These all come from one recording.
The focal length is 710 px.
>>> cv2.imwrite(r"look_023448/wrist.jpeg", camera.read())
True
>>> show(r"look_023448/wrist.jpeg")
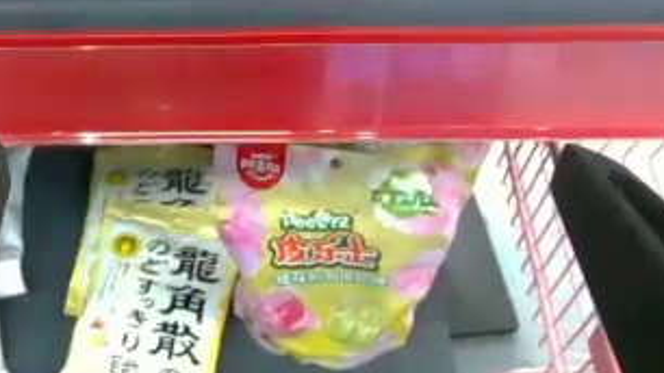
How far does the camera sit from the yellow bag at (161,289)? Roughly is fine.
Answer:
Around 0.61 meters
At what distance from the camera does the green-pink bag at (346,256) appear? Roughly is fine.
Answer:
Around 0.53 meters
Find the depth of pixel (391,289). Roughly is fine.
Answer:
Around 0.55 meters
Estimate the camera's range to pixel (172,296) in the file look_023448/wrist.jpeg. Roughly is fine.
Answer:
Around 0.61 meters
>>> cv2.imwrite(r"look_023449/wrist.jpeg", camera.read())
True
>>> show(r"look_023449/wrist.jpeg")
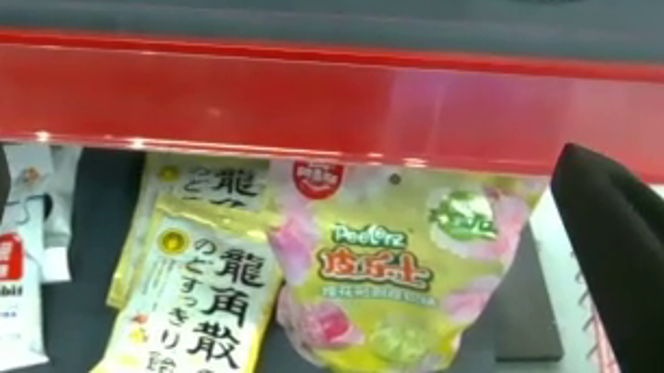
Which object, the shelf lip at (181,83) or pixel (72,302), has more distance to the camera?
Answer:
Pixel (72,302)
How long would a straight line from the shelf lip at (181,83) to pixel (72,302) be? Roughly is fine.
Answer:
Around 0.45 meters
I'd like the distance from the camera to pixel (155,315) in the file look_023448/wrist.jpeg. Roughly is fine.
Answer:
Around 0.60 meters
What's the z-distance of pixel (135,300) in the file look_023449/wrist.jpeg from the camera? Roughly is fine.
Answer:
Around 0.60 meters
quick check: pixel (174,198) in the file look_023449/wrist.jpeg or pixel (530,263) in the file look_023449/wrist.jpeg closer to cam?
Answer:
Pixel (174,198) in the file look_023449/wrist.jpeg
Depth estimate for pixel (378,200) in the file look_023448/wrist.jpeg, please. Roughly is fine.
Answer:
Around 0.50 meters
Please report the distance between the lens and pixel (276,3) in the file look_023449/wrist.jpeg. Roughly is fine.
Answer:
Around 0.24 meters
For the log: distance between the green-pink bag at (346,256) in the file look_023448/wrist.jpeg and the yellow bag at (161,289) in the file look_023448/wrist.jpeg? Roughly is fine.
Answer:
Around 0.18 meters
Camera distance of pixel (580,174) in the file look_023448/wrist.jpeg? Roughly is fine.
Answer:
Around 0.12 meters
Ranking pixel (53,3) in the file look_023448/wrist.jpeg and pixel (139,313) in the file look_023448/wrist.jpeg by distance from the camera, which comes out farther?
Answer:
Pixel (139,313) in the file look_023448/wrist.jpeg
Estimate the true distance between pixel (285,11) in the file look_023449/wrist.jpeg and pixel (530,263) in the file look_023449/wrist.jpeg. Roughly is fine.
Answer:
Around 1.03 meters
